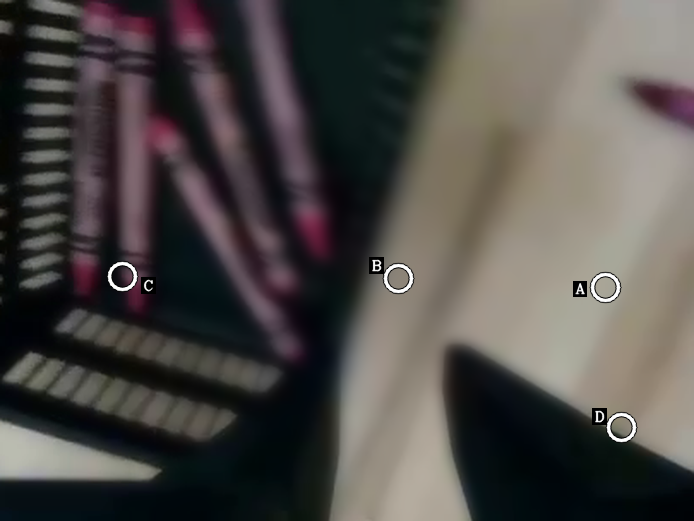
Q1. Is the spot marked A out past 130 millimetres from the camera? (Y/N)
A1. Y

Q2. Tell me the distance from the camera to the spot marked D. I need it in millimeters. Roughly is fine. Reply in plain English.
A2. That's 186 millimetres.

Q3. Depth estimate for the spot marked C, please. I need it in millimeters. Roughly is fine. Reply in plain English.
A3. The spot marked C sits about 190 millimetres away.

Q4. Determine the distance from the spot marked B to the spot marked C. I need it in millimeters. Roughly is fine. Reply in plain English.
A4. They're about 94 millimetres apart.

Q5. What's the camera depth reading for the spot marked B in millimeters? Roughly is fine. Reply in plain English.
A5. Depth: 180 millimetres.

